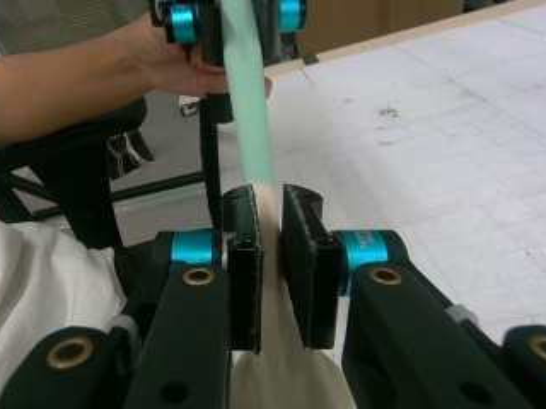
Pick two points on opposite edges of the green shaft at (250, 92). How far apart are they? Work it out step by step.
Actual size ≈ 1.3 cm
Endpoints: (230, 95), (265, 91)
Size in pixels = √((265 − 230)² + (95 − 91)²) = 35 px
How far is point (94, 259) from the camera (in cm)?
35.6
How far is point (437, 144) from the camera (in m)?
0.30
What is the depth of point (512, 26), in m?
0.44
